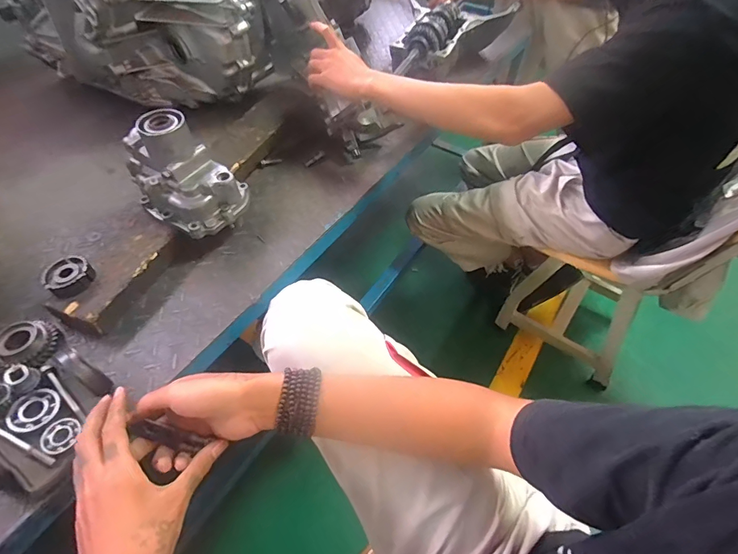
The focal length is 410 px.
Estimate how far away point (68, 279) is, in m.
0.571
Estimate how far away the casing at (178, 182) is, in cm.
63.2
